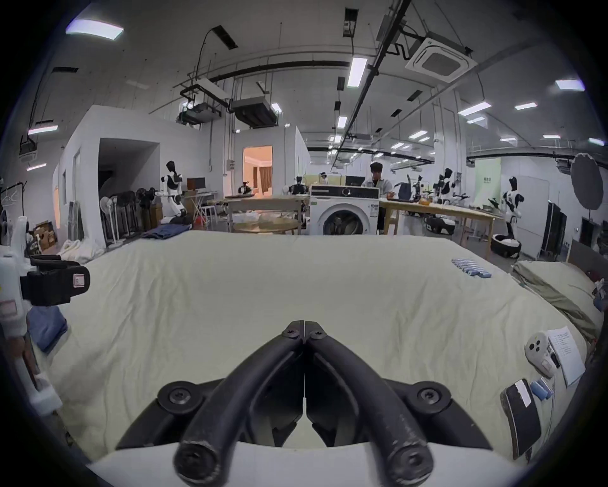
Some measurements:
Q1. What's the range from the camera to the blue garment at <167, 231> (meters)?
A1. Maybe 0.894 m.

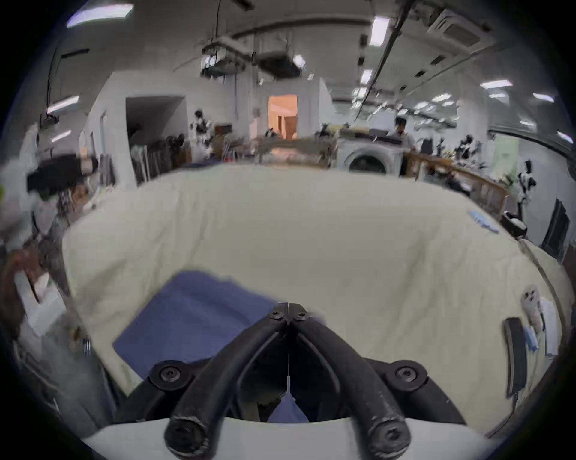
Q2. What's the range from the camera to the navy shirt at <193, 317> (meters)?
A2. Maybe 0.187 m.

